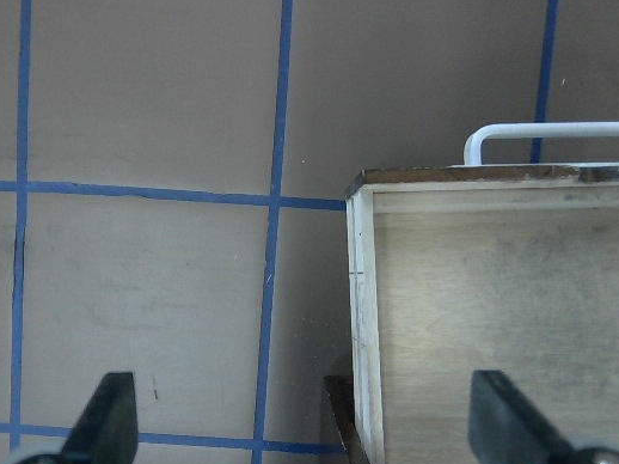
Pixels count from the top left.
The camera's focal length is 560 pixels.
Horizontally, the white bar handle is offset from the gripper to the right.
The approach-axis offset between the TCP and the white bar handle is 25 cm.
